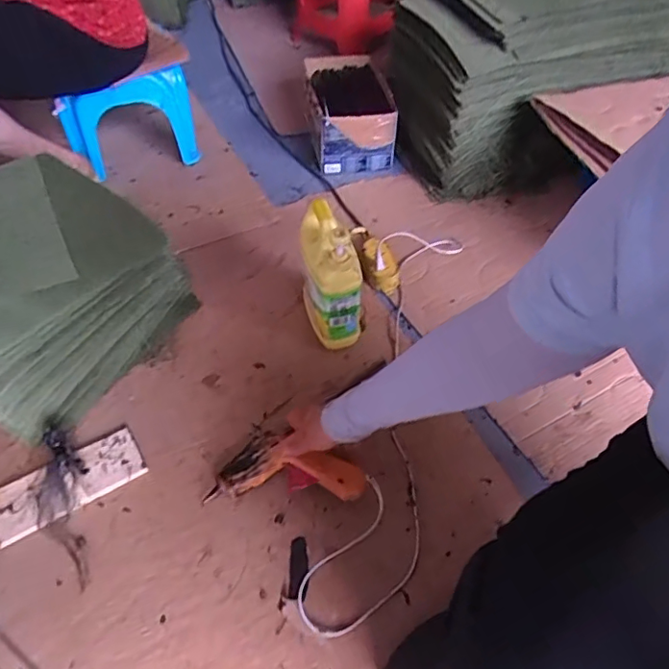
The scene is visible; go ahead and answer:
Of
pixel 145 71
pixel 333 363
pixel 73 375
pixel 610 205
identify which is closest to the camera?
pixel 610 205

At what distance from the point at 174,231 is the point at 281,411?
487 millimetres

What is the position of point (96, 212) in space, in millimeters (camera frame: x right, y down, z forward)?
(-354, -181, 801)

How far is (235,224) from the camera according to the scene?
1.113 meters

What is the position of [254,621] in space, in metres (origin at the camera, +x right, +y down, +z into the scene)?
(-0.097, 0.348, 0.653)

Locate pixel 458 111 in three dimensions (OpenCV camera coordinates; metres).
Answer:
(0.239, -0.428, 1.036)

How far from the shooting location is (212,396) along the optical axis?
0.855 m

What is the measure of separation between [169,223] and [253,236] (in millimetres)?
185

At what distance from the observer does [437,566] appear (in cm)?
68.8

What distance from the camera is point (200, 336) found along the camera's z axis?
36.37 inches

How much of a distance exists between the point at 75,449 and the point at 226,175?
2.354 ft

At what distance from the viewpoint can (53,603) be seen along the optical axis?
2.163 ft

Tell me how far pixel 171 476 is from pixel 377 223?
0.659m

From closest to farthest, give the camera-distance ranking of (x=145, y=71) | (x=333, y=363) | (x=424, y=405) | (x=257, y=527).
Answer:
(x=424, y=405) < (x=257, y=527) < (x=333, y=363) < (x=145, y=71)

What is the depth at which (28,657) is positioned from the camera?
624 mm

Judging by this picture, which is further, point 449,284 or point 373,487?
point 449,284

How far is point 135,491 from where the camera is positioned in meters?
0.746

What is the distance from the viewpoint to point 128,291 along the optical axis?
81.4 cm

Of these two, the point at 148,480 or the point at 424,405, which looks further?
the point at 148,480

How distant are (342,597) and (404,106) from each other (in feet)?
4.062

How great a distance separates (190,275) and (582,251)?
819mm

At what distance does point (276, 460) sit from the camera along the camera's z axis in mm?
751
